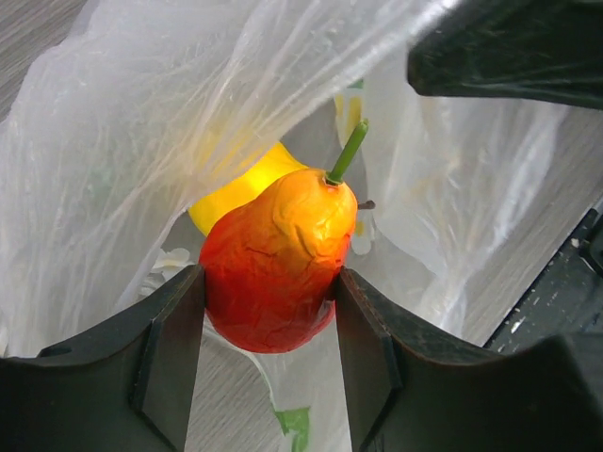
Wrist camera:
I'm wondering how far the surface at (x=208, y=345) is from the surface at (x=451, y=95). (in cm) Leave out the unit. 22.3
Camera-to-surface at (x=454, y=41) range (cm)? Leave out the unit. 9.9
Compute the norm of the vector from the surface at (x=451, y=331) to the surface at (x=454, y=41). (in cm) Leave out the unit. 27.4
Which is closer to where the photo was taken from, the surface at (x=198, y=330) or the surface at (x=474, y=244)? surface at (x=198, y=330)
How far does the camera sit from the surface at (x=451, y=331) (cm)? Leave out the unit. 32.7
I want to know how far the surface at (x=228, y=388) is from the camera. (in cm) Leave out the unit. 27.4
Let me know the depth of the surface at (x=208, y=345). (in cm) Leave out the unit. 27.2
